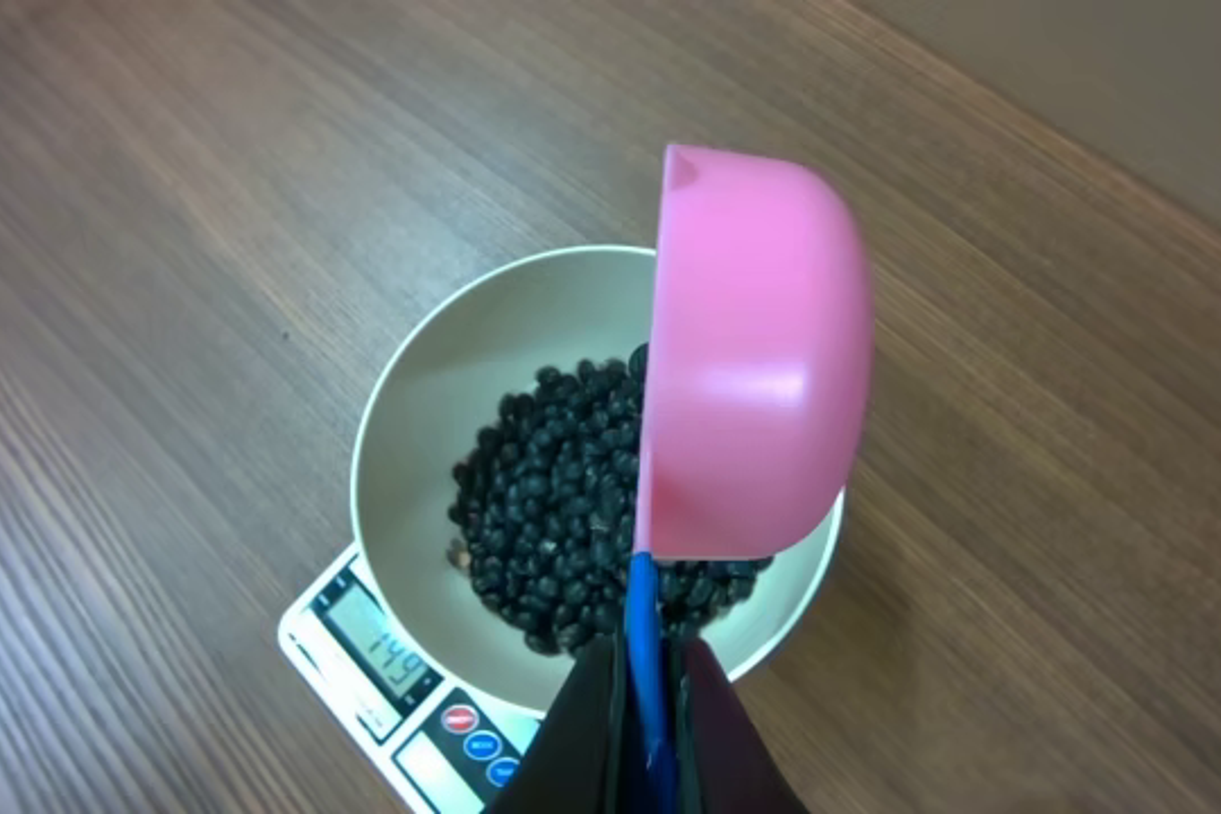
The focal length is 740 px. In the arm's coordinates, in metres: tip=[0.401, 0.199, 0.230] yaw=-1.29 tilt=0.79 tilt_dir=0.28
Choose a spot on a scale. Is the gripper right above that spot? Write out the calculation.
Scale: at (444, 738)
Going straight down, the gripper lands at: (654, 683)
Offset right in the image ≈ -0.085 m
Offset up in the image ≈ -0.022 m
Image right, in the arm's axes = (cos(yaw), sin(yaw)) = (cos(-1.29), sin(-1.29)) = (0.277, -0.961)
Image up, in the arm's axes = (-sin(yaw), cos(yaw)) = (0.961, 0.277)
Move = offset right × image right + offset up × image up = -0.085 × (0.277, -0.961) + (-0.022) × (0.961, 0.277) = (-0.045, 0.076) m
New position = tip + move = (0.401, 0.199) + (-0.045, 0.076) = (0.356, 0.275) m
Length of the move = √((-0.045)² + 0.076²) = 0.088 m
Lined up (within 0.02 m)? 0.088 ≥ 0.02, so no
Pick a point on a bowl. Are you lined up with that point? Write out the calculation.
Bowl: at (559, 308)
Going straight down, the gripper lands at: (654, 683)
Offset right in the image ≈ -0.038 m
Offset up in the image ≈ 0.142 m
Image right, in the arm's axes = (cos(yaw), sin(yaw)) = (cos(-1.29), sin(-1.29)) = (0.277, -0.961)
Image up, in the arm's axes = (-sin(yaw), cos(yaw)) = (0.961, 0.277)
Move = offset right × image right + offset up × image up = -0.038 × (0.277, -0.961) + 0.142 × (0.961, 0.277) = (0.126, 0.076) m
New position = tip + move = (0.401, 0.199) + (0.126, 0.076) = (0.527, 0.275) m
Length of the move = √(0.126² + 0.076²) = 0.147 m
Lined up (within 0.02 m)? 0.147 ≥ 0.02, so no
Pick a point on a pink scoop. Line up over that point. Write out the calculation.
Pink scoop: at (760, 349)
Going straight down, the gripper lands at: (654, 683)
Offset right in the image ≈ 0.014 m
Offset up in the image ≈ 0.038 m
Image right, in the arm's axes = (cos(yaw), sin(yaw)) = (cos(-1.29), sin(-1.29)) = (0.277, -0.961)
Image up, in the arm's axes = (-sin(yaw), cos(yaw)) = (0.961, 0.277)
Move = offset right × image right + offset up × image up = 0.014 × (0.277, -0.961) + 0.038 × (0.961, 0.277) = (0.040, -0.003) m
New position = tip + move = (0.401, 0.199) + (0.040, -0.003) = (0.441, 0.196) m
Length of the move = √(0.040² + (-0.003)²) = 0.040 m
Lined up to begin with (within 0.02 m)? 0.040 ≥ 0.02, so no
